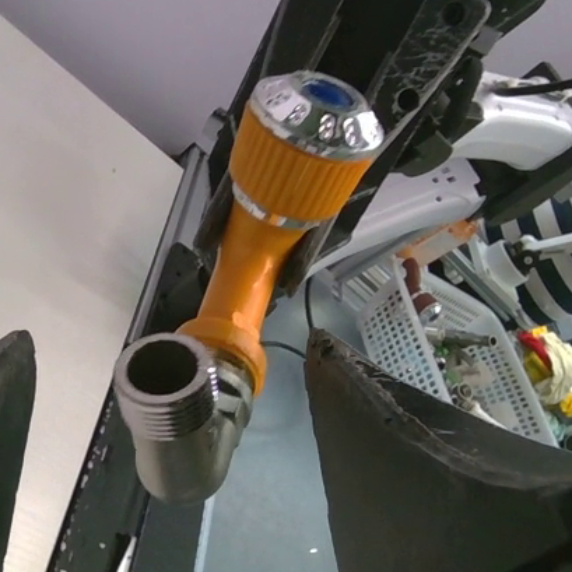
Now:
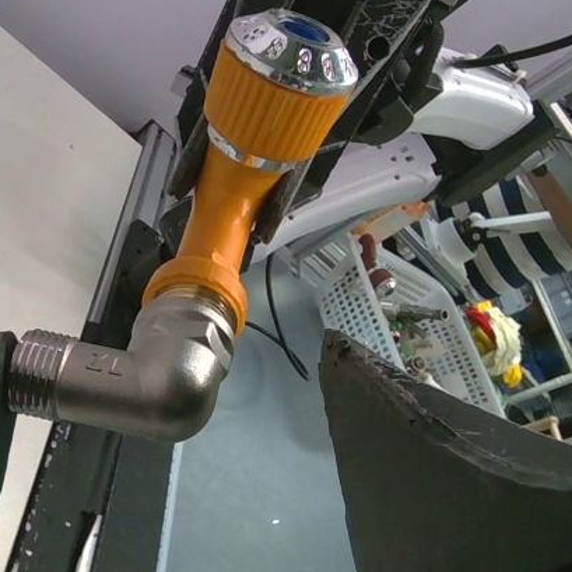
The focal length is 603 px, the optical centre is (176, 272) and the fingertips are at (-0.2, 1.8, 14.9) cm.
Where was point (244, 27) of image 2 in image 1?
[268, 90]
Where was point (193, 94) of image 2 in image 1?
[224, 139]
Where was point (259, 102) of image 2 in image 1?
[281, 166]
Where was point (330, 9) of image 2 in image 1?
[359, 61]
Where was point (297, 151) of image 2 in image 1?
[321, 210]
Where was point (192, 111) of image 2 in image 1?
[222, 156]
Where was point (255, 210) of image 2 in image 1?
[278, 267]
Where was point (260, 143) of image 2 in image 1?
[283, 203]
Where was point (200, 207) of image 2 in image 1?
[224, 263]
